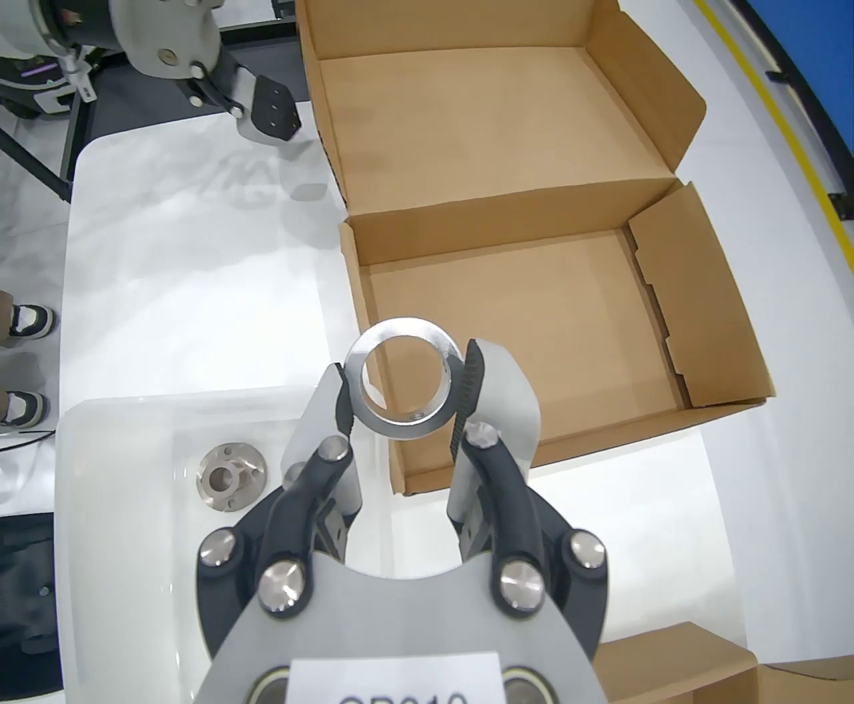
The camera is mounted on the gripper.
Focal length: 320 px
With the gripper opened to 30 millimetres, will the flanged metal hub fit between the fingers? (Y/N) N
